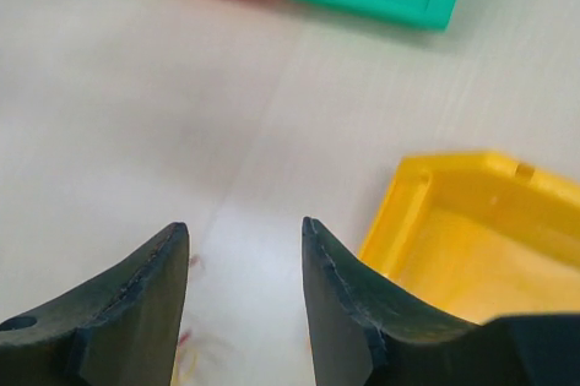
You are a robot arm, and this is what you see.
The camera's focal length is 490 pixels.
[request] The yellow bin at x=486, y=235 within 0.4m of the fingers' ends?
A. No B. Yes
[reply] B
